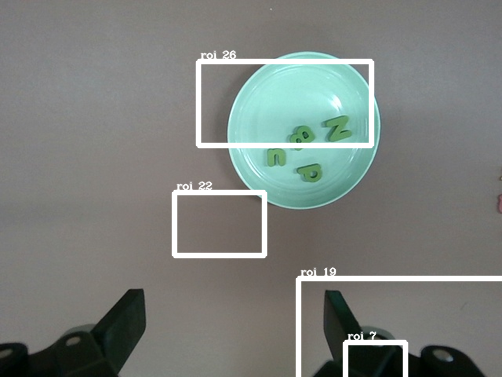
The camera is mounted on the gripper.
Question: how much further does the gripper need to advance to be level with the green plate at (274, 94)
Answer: 24.6 cm

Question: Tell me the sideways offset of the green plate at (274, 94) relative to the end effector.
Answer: 3.8 cm right

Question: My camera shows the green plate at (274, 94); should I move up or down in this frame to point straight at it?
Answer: Up

